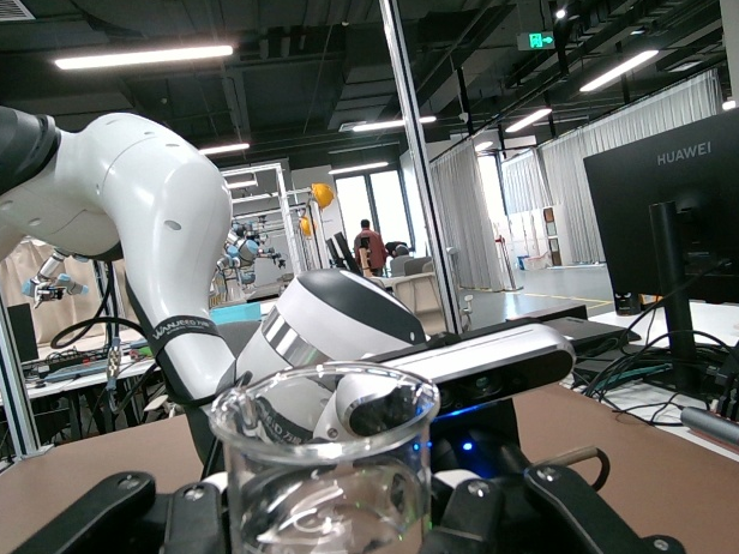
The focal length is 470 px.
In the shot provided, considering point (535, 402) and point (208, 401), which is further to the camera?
point (535, 402)

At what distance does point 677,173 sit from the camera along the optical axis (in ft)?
2.657

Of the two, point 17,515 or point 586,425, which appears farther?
point 17,515

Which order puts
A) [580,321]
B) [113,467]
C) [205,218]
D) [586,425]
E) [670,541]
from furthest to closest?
[580,321] → [113,467] → [586,425] → [205,218] → [670,541]

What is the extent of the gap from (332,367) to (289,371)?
0.045 feet

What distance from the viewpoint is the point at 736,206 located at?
72.6 cm

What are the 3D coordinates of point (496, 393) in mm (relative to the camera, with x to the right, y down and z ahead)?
(49, 45, 179)

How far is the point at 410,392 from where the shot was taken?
0.128m

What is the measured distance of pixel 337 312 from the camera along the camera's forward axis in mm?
269

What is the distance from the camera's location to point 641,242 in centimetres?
93.0

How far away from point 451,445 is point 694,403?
0.747 m

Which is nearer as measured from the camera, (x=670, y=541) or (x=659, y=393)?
(x=670, y=541)

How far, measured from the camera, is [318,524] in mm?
95

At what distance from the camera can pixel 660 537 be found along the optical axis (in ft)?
0.275

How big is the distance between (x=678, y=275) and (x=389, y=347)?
2.425ft

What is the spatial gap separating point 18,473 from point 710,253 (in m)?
1.484

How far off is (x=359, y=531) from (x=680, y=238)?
890mm

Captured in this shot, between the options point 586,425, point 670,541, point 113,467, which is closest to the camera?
point 670,541

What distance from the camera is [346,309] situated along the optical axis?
0.270m

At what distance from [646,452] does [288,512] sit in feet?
2.215

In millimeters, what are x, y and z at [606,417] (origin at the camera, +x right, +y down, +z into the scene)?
(382, 228, 738)

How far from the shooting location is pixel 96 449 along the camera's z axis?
3.627 feet

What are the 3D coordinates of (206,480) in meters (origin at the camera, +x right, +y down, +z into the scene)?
(-0.043, 0.054, 0.123)
